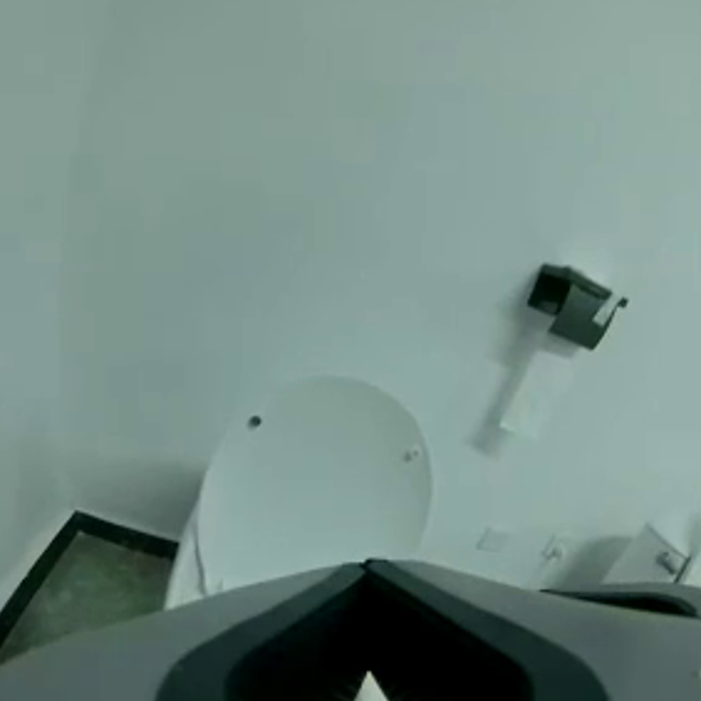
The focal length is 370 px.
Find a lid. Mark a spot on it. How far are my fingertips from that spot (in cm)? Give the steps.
Where the fingertips would meet: at (374, 560), depth ≈ 11.0 cm
Lid: at (315, 479), depth ≈ 56.2 cm
Forward = object depth - fingertip depth = 56.2 - 11.0 = 45.2 cm
Right of the fingertips ≈ -5.9 cm
Down from the fingertips ≈ 8.5 cm
Distance = √(forward² + right² + down²) = √(45.2² + (-5.9)² + 8.5²) = 46.4 cm
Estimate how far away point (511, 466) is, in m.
0.925
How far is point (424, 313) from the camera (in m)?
0.764
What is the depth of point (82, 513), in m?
0.939
